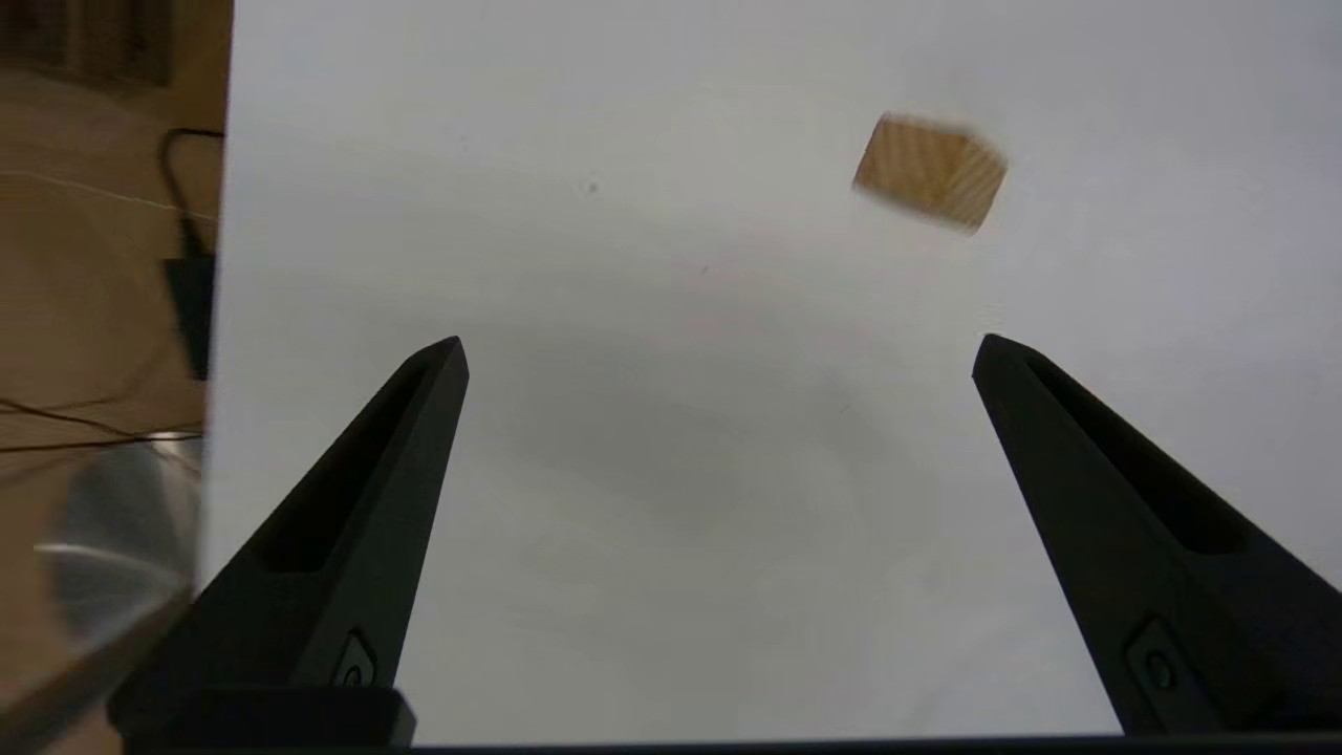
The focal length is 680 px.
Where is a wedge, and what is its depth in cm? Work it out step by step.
Pixel: (930, 172)
Edge pixels: (869, 141), (995, 194)
Apparent size = √((995 − 869)² + (194 − 141)²) = 137 px
Actual size ≈ 4.9 cm
Depth = focal length × actual size ÷ apparent size = 680 × 4.9 ÷ 137 = 24.3 cm
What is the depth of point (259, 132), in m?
0.251
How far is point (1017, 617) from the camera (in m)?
0.277
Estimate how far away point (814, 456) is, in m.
0.267
